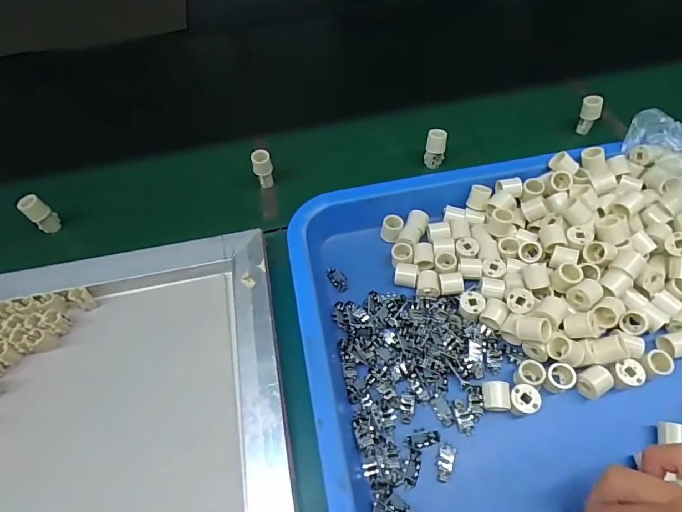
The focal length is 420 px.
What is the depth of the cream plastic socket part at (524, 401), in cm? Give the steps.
Endpoints: (524, 383), (524, 416)
True size ≈ 2.4 cm
Size in the image = 416 − 383 = 33 px
Distance = focal length × true size ÷ size in the image = 420 × 2.4 ÷ 33 = 30.5 cm
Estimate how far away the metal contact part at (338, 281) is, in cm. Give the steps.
Endpoints: (327, 269), (347, 288)
True size ≈ 2.5 cm
Size in the image = √((347 − 327)² + (288 − 269)²) = 28 px
Distance = focal length × true size ÷ size in the image = 420 × 2.5 ÷ 28 = 37.5 cm
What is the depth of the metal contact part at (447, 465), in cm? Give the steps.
Endpoints: (448, 444), (441, 482)
True size ≈ 2.8 cm
Size in the image = √((448 − 441)² + (482 − 444)²) = 39 px
Distance = focal length × true size ÷ size in the image = 420 × 2.8 ÷ 39 = 30.2 cm
